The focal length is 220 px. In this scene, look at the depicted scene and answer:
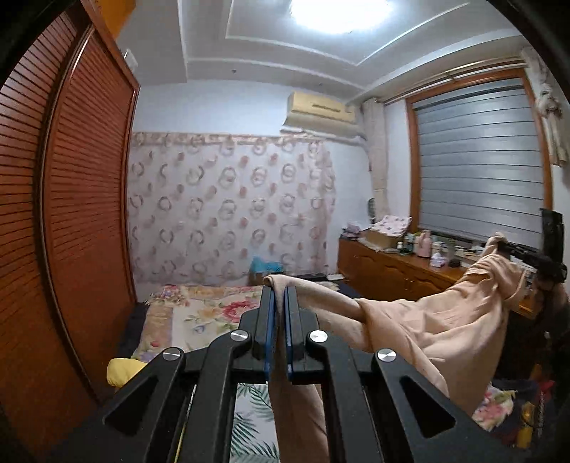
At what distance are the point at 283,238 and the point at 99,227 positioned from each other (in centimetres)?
178.2

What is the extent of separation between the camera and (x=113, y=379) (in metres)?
0.369

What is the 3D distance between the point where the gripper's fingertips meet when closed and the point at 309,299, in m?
0.019

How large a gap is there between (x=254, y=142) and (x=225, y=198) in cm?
62.9

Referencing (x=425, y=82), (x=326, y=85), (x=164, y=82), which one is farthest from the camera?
(x=326, y=85)

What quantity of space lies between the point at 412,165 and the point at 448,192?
0.482 metres

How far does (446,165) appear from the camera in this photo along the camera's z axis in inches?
58.95

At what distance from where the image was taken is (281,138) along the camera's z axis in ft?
6.941

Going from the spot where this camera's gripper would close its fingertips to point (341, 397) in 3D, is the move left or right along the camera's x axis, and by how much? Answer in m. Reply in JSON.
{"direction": "right", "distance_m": 0.017}

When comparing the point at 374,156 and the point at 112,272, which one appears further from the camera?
the point at 374,156

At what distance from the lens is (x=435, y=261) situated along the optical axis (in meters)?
1.421

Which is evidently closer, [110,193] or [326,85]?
[110,193]

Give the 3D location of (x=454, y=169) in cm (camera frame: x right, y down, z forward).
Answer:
(154.2, -62.3, 142.2)

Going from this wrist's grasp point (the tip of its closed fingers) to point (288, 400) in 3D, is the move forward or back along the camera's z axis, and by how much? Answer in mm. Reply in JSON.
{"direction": "back", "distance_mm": 38}

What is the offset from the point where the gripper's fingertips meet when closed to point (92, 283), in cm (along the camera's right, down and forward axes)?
(-76.9, 14.3, 52.4)

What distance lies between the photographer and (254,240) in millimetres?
2239

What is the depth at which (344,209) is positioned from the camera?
8.108 ft

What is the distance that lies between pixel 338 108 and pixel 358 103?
401 millimetres

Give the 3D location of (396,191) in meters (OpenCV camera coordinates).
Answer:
(1.249, -0.527, 2.091)

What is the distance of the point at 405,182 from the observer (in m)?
1.960

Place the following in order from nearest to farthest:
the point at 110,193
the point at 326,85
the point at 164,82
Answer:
the point at 110,193 → the point at 164,82 → the point at 326,85

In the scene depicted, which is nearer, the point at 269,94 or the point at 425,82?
the point at 425,82

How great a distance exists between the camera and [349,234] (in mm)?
2385

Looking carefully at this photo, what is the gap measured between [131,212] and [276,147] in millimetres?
1595

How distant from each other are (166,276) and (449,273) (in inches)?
98.03

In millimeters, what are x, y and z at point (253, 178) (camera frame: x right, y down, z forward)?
(-261, -615, 2127)

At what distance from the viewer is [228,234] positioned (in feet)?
7.043
